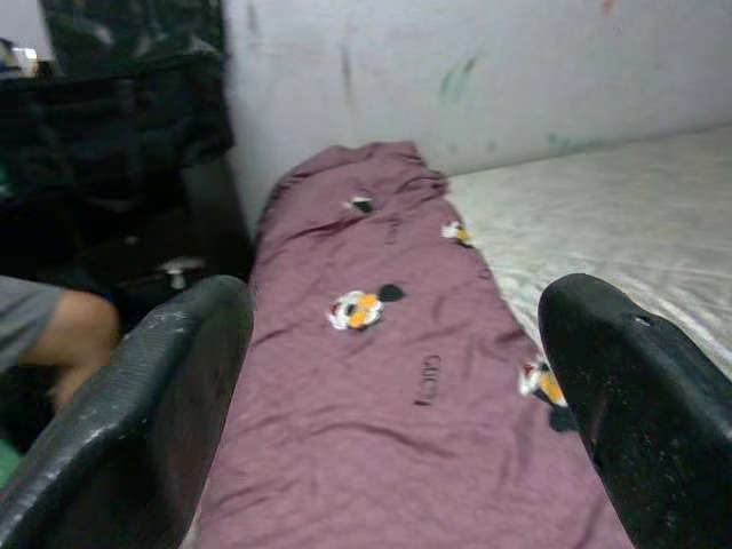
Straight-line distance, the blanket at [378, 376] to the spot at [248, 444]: nineteen centimetres.
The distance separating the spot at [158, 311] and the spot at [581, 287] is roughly eight centimetres.
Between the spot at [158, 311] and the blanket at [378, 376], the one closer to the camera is the spot at [158, 311].
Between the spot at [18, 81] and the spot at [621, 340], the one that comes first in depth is the spot at [621, 340].
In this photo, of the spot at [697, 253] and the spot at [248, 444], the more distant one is the spot at [697, 253].
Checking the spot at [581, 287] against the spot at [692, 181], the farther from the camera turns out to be the spot at [692, 181].
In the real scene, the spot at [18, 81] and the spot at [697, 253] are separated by one hundred twenty-nine centimetres, point to point.
